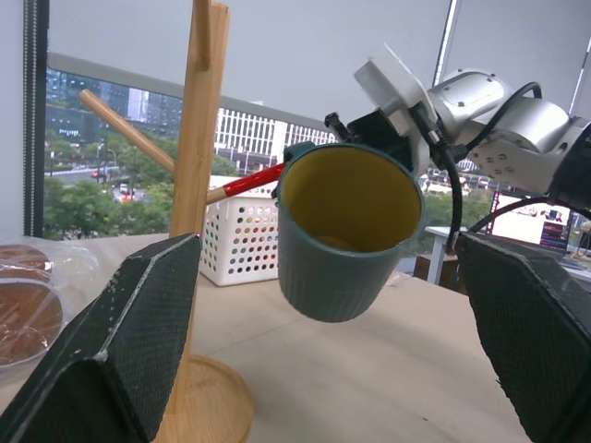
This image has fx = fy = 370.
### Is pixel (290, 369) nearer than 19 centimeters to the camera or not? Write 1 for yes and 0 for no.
0

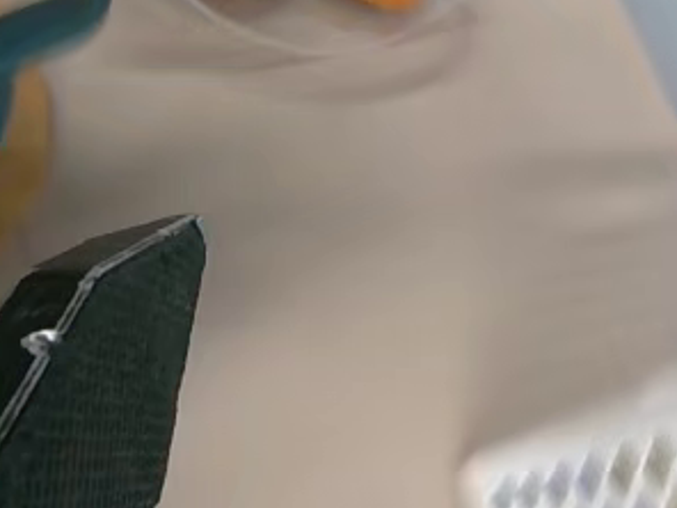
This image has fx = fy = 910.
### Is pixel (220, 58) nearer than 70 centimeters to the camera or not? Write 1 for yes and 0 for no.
1

